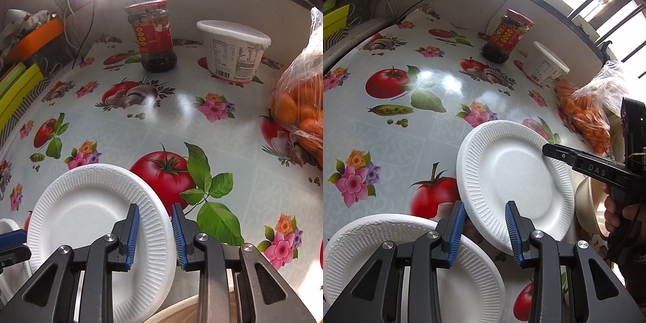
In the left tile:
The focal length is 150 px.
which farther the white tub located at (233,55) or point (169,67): point (169,67)
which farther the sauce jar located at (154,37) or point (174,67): point (174,67)
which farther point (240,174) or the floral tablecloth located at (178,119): floral tablecloth located at (178,119)
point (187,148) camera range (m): 0.159
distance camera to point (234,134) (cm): 15.9
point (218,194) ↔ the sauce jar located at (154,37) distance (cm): 23.5
